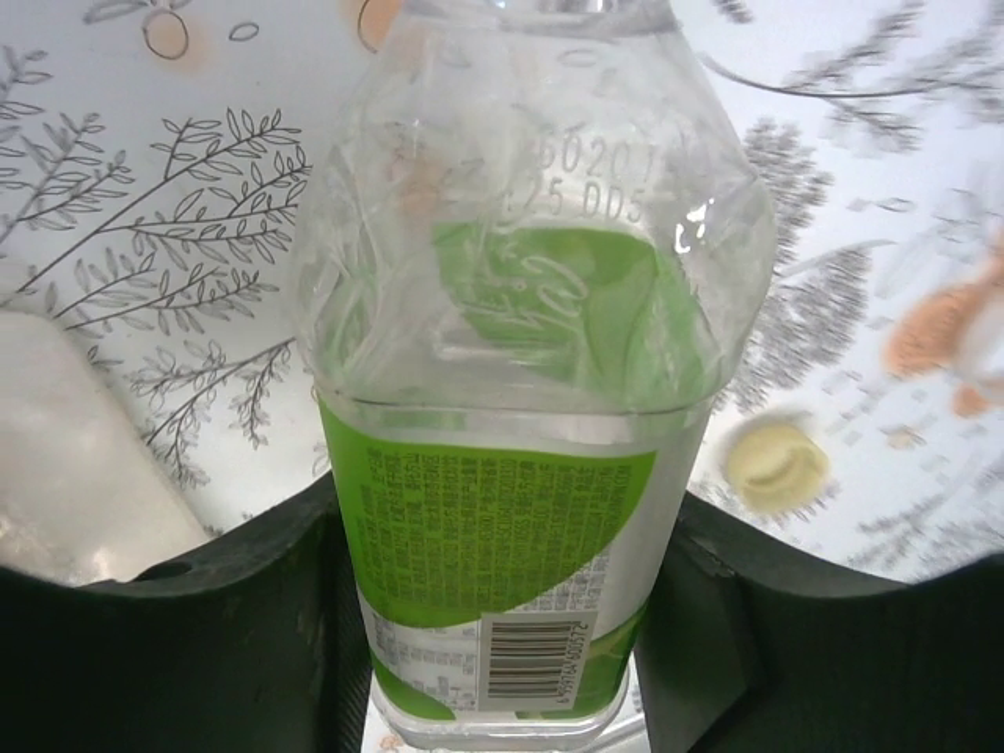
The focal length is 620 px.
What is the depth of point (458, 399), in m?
0.068
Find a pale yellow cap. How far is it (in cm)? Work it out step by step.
Pixel: (777, 465)
Edges: (744, 501), (807, 438)
Apparent size = √((807 − 744)² + (501 − 438)²) = 89 px
Physical size ≈ 3.1 cm
Depth = focal length × physical size / apparent size = 620 × 3.1 / 89 = 21.6 cm
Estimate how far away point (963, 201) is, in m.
0.167
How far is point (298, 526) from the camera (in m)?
0.089
